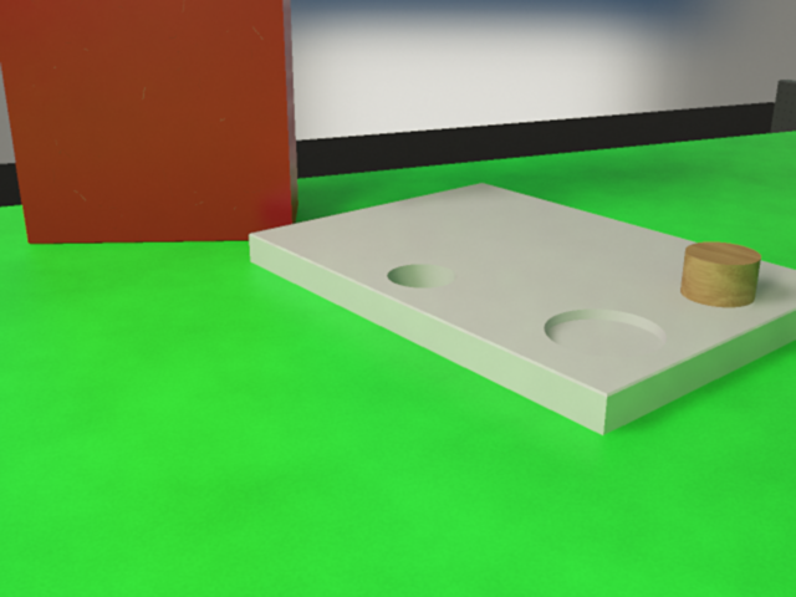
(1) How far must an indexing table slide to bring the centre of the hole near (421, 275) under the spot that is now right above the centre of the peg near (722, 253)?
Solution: about 3.4 in
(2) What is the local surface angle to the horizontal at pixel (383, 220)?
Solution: about 0°
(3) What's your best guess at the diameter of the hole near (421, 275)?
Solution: about 0.8 in
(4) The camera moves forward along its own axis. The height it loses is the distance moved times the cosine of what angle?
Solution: about 68°
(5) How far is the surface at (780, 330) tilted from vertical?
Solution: about 0°
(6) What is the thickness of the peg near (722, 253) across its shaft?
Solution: about 0.8 in
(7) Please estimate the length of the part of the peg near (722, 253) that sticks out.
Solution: about 0.5 in
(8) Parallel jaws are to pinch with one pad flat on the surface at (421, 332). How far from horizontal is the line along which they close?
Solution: about 0°
